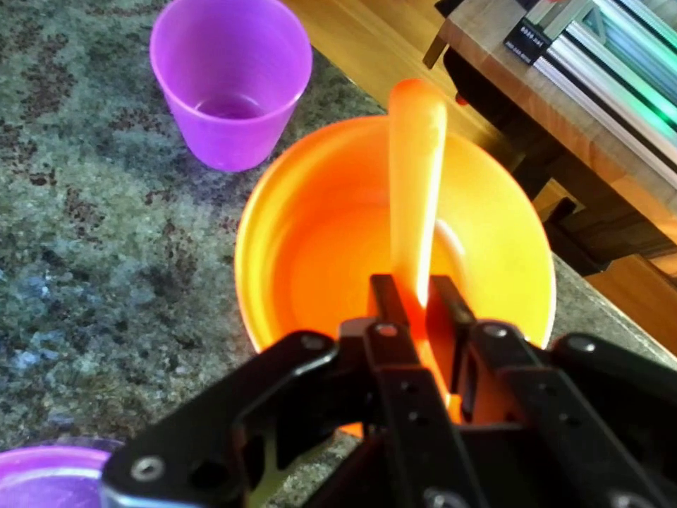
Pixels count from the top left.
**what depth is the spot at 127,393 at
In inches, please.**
10.9 inches

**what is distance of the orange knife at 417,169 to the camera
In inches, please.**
6.5 inches

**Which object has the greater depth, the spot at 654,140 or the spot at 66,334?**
the spot at 654,140

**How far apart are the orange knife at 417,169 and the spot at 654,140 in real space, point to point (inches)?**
17.7 inches

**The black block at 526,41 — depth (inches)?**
20.2 inches

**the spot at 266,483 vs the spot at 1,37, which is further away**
the spot at 1,37

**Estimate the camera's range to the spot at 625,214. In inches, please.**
22.7 inches

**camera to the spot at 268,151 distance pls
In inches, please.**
12.0 inches

